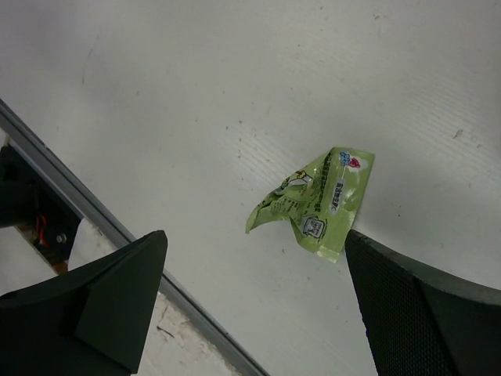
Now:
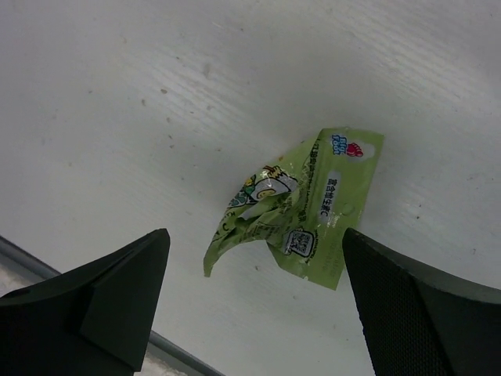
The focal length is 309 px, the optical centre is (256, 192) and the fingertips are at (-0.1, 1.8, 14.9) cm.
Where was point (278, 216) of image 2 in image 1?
[298, 194]
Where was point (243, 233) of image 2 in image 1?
[274, 202]
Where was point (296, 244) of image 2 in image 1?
[312, 229]
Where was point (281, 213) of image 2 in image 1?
[299, 192]
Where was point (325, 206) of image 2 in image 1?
[334, 203]
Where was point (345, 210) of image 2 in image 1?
[348, 206]
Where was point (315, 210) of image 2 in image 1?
[327, 205]
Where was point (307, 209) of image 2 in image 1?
[321, 203]
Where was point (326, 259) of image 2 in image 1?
[331, 239]
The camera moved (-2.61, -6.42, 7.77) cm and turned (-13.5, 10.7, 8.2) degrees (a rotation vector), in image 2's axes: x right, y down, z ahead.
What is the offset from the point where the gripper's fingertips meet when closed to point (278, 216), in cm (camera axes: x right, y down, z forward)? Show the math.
In image 1: (298, 194)
Lens distortion: small
With the camera's turn undone = (298, 194) rotated by (13.5, -10.7, -8.2) degrees = (235, 118)
Shift in y = 118 - 216 = -98 px
Pixels from centre = 118 - 192 = -74 px
Depth = (focal length * move down - pixels from centre * move ahead) / shift = (309 * (-6.42) - (-74) * 7.77) / (-98) = (-1983.78 - (-574.98)) / (-98) = -1408.8 / (-98) = 14.4 cm
Right of the camera = (x - centre x) * depth / focal length = (278 - 256) * 14.4 / 309 = 1.0 cm
Down from the camera = (y - centre y) * depth / focal length = (216 - 192) * 14.4 / 309 = 1.1 cm
Offset = (right, down, depth) - fingertips = (1.0, 1.1, 14.4) - (-0.1, 1.8, 14.9) = (1.1, -0.7, -0.5) cm
Would the fingertips close on that exact spot? yes
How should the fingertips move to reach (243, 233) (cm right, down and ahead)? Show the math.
In image 1: (274, 202)
Lens distortion: small
With the camera's turn undone = (274, 202) rotated by (13.5, -10.7, -8.2) degrees = (212, 130)
Shift in y = 130 - 233 = -103 px
Pixels from centre = 130 - 192 = -62 px
Depth = (focal length * move down - pixels from centre * move ahead) / shift = (309 * (-6.42) - (-62) * 7.77) / (-103) = (-1983.78 - (-481.74)) / (-103) = -1502.04 / (-103) = 14.6 cm
Right of the camera = (x - centre x) * depth / focal length = (243 - 256) * 14.6 / 309 = -0.6 cm
Down from the camera = (y - centre y) * depth / focal length = (233 - 192) * 14.6 / 309 = 1.9 cm
Offset = (right, down, depth) - fingertips = (-0.6, 1.9, 14.6) - (-0.1, 1.8, 14.9) = (-0.5, 0.1, -0.3) cm
Would the fingertips close on that exact spot? yes
